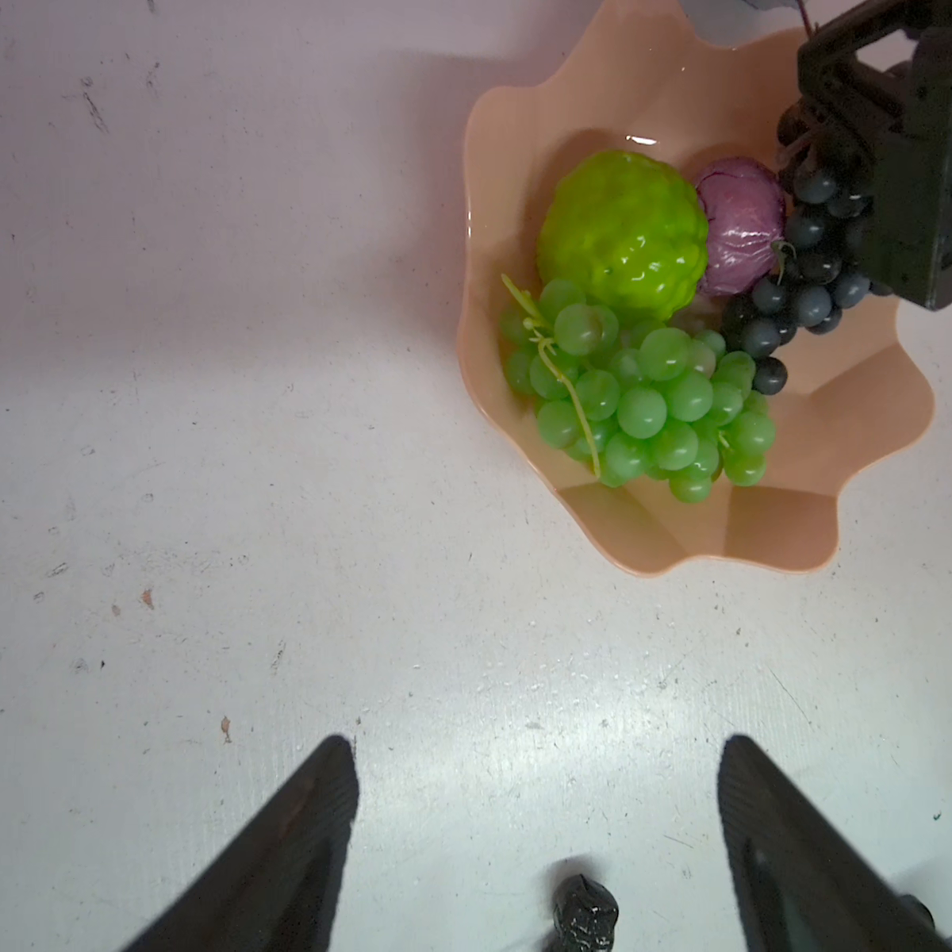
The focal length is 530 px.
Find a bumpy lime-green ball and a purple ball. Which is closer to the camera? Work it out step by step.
Bumpy lime-green ball: pixel (623, 229), depth ≈ 22.0 cm
Purple ball: pixel (735, 183), depth ≈ 25.5 cm
Compare the depths: 22.0 < 25.5
Answer: bumpy lime-green ball
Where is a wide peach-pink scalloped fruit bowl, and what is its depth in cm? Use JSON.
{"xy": [650, 90], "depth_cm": 25.9}
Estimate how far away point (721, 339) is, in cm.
27.4
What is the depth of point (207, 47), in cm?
24.1
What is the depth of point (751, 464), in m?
0.241
